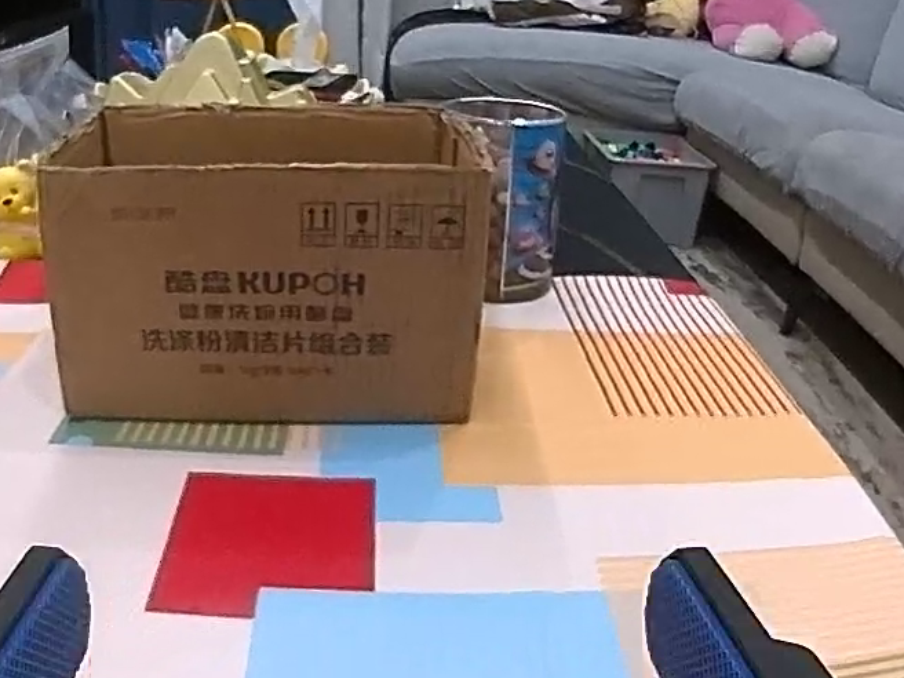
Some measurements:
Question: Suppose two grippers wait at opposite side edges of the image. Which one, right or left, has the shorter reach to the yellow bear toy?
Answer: left

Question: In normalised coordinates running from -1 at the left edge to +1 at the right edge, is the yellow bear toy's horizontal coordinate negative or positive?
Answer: negative

